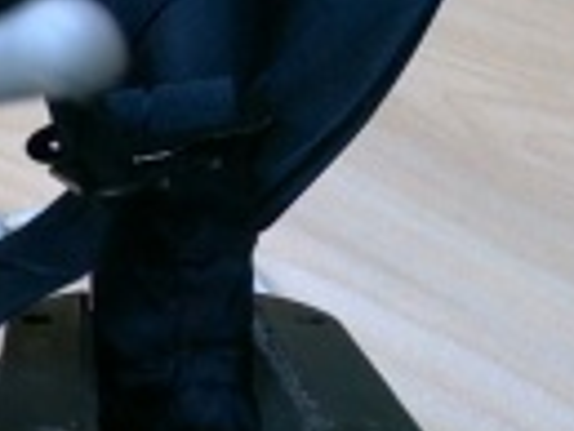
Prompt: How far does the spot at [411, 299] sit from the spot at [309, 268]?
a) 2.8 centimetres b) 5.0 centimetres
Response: a) 2.8 centimetres

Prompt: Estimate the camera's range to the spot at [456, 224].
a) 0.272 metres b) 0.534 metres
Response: a) 0.272 metres

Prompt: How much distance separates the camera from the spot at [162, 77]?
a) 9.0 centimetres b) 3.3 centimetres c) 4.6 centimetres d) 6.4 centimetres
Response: a) 9.0 centimetres

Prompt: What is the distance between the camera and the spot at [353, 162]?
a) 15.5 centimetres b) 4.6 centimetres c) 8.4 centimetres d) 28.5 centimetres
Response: d) 28.5 centimetres

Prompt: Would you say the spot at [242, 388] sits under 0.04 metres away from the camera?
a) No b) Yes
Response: a) No

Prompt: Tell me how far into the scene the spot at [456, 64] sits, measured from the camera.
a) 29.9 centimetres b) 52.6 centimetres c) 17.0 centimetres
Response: a) 29.9 centimetres

